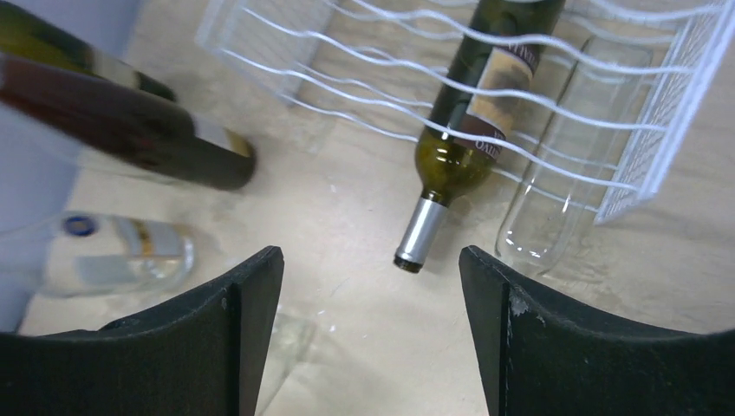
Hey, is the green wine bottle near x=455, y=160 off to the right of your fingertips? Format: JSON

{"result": true}

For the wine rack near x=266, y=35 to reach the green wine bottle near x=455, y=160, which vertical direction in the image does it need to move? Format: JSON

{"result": "down"}

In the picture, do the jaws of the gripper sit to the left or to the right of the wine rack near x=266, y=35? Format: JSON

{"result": "right"}

